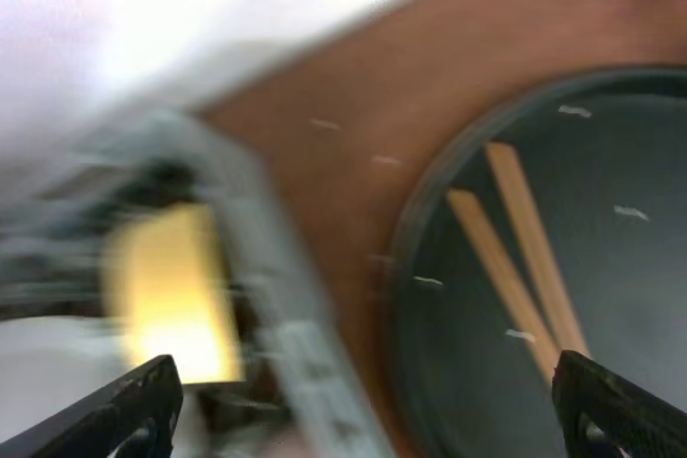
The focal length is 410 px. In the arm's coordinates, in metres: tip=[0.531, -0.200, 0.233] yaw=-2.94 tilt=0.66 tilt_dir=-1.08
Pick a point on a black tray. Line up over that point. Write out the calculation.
Black tray: pixel (667, 266)
Going straight down, the gripper lands at: (433, 325)
Offset right in the picture ≈ 0.165 m
Offset up in the picture ≈ 0.044 m
Picture right, in the arm's axes = (cos(yaw), sin(yaw)) = (cos(-2.94), sin(-2.94)) = (-0.980, -0.200)
Picture up, in the arm's axes = (-sin(yaw), cos(yaw)) = (0.200, -0.980)
Move = offset right × picture right + offset up × picture up = 0.165 × (-0.980, -0.200) + 0.044 × (0.200, -0.980) = (-0.153, -0.076) m
Target = tip + move = (0.531, -0.200) + (-0.153, -0.076) = (0.378, -0.276) m
Length of the move = √((-0.153)² + (-0.076)²) = 0.171 m
Lined up already (within 0.02 m)? 0.171 ≥ 0.02, so no
